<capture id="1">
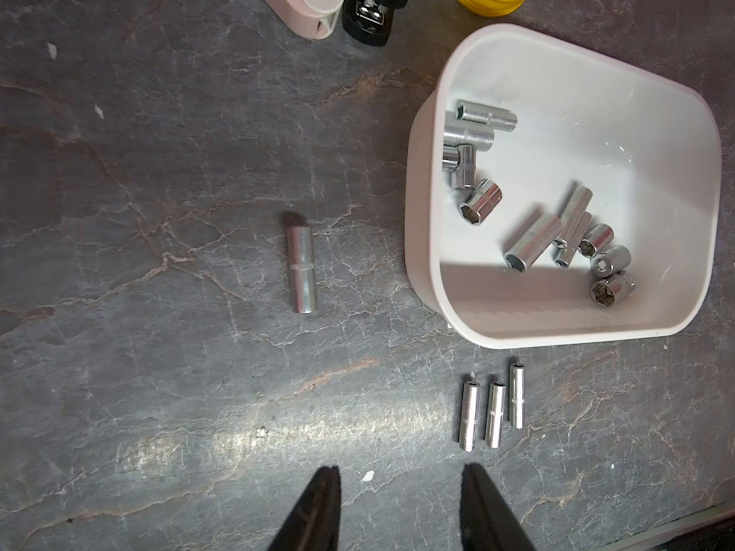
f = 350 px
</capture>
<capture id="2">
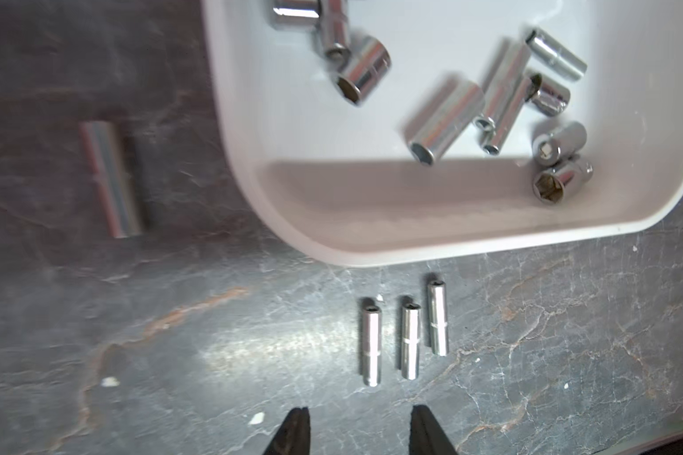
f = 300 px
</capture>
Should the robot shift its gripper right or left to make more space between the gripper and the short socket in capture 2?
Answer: left
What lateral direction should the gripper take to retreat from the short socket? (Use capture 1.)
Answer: left
